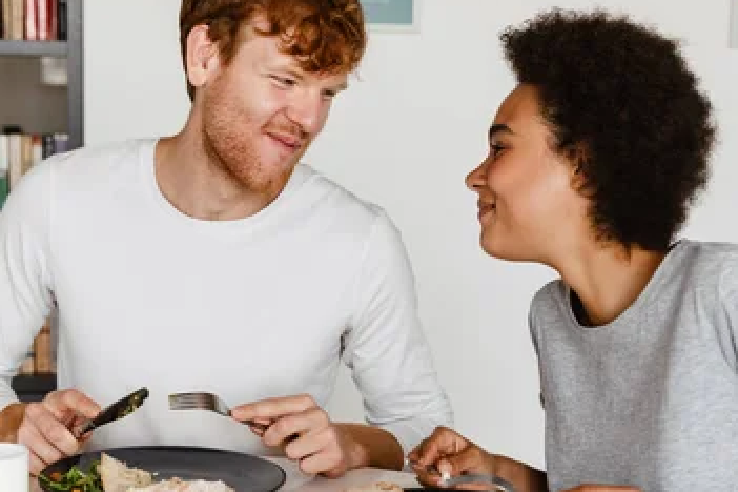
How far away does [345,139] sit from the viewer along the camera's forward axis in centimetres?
334

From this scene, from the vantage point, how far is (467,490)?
1.41 metres

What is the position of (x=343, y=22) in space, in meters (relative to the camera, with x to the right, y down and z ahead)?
(-0.04, -0.33, 1.83)

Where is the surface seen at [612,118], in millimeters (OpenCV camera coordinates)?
(293, -153, 1480)

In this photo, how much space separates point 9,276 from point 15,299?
38mm

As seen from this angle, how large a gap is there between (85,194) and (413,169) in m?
1.56

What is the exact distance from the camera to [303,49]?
182 cm

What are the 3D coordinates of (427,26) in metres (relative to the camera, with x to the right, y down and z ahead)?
(0.16, -0.59, 3.34)

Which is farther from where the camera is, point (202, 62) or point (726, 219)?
point (726, 219)

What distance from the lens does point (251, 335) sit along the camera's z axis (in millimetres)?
1865

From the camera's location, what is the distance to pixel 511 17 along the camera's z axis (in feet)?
11.0

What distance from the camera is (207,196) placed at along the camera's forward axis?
6.29 ft

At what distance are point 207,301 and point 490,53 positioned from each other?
1.72m

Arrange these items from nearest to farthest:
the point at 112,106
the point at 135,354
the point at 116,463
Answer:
the point at 116,463
the point at 135,354
the point at 112,106

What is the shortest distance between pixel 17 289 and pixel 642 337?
1.00 m

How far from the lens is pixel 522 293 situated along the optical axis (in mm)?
3419

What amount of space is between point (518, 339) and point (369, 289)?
5.15 feet

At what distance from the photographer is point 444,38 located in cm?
335

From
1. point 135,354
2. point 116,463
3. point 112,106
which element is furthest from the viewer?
point 112,106

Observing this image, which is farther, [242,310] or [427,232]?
[427,232]

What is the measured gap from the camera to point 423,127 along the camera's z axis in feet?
11.0

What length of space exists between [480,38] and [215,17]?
1.60 m
